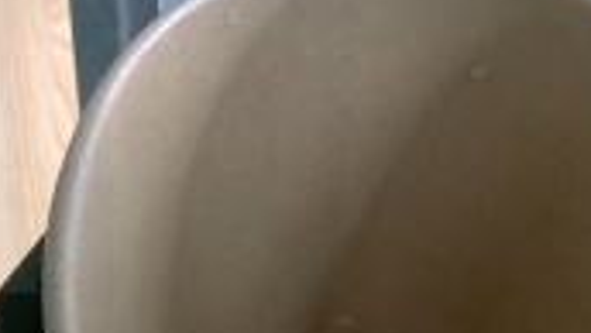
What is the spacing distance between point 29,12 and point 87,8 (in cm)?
113.2

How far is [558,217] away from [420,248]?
36mm

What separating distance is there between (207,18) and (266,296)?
0.064 m

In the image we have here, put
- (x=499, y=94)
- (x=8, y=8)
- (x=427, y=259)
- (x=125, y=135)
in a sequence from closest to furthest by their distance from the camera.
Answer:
(x=125, y=135) → (x=499, y=94) → (x=427, y=259) → (x=8, y=8)

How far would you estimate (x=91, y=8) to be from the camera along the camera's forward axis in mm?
1534

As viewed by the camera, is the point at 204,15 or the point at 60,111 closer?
the point at 204,15

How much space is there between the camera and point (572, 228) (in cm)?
11.0

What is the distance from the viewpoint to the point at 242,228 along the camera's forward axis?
0.395 ft

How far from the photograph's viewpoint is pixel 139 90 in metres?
0.085

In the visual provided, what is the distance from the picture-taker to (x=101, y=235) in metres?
0.080

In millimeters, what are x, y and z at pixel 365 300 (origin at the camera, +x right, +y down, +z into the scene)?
(15, 28, 156)

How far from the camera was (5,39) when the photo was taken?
1.375ft

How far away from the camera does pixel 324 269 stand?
0.483 feet

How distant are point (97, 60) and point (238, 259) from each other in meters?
1.475

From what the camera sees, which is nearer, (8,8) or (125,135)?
(125,135)

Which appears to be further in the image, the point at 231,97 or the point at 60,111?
the point at 60,111

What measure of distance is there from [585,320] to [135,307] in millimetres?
66

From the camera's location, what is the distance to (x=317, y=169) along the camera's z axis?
0.125m

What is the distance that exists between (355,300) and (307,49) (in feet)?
0.227

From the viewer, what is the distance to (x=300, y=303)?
0.490ft

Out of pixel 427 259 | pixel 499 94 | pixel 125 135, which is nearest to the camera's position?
pixel 125 135

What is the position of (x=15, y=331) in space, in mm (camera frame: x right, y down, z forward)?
(-29, 17, 78)

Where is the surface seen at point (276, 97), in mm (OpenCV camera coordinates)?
(-3, -10, 108)
